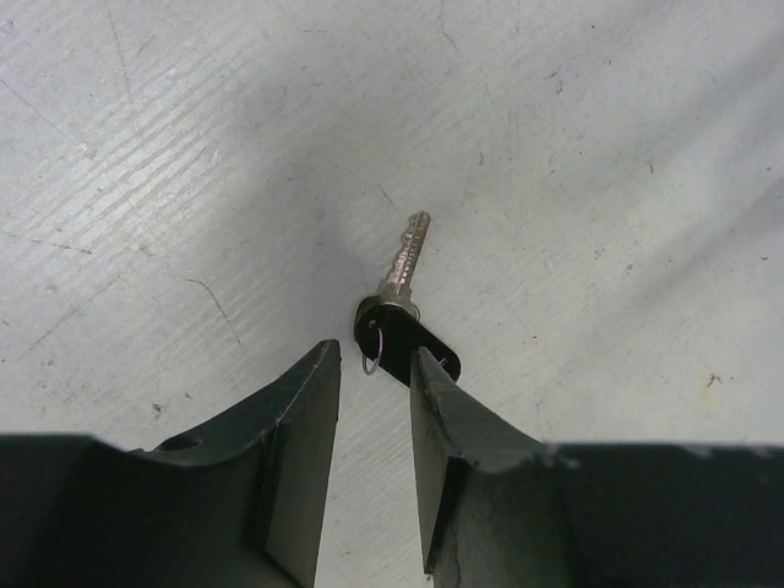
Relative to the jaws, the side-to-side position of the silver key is 0.7 cm right.
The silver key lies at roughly 17.5 cm from the camera.
